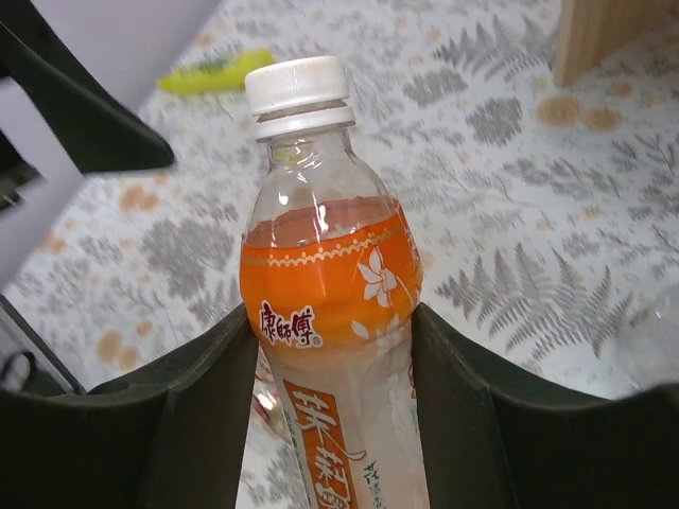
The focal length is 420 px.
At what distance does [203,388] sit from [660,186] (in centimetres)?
41.9

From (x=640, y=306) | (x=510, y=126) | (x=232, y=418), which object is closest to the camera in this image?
(x=232, y=418)

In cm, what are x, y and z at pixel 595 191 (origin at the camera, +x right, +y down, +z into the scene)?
(23.2, -6.1, 37.4)

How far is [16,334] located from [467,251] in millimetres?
617

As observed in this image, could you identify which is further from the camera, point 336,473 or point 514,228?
point 514,228

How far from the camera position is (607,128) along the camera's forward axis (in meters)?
0.392

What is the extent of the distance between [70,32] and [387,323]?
71.6 centimetres

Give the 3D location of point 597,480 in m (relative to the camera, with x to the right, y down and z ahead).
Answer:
(0.029, 0.025, 0.046)

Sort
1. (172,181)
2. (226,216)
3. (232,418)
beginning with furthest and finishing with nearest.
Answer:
(172,181) → (226,216) → (232,418)

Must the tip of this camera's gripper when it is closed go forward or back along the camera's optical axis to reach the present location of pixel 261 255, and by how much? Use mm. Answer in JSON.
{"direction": "back", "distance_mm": 29}

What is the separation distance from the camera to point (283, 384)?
0.130 meters

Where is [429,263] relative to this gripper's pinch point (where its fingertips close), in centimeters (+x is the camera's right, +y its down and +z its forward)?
(8.8, -1.5, 25.5)

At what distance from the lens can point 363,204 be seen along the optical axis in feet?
0.401

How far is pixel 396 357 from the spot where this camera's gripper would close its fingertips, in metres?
0.031

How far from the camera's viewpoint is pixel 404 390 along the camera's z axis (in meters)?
0.132

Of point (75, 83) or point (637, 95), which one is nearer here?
point (75, 83)

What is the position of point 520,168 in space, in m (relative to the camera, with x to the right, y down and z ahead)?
(0.178, -0.090, 0.409)

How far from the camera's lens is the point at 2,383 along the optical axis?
528 millimetres

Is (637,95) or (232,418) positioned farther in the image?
(637,95)

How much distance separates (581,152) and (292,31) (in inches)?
17.64

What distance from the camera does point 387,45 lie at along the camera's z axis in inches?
21.17

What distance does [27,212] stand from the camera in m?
0.639

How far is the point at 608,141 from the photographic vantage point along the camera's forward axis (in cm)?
38.7

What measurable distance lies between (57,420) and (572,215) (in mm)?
411

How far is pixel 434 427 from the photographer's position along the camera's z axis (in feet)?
0.357

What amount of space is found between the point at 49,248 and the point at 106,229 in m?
0.114

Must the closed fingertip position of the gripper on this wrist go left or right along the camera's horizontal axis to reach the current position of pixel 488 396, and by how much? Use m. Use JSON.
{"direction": "right", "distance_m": 0.027}
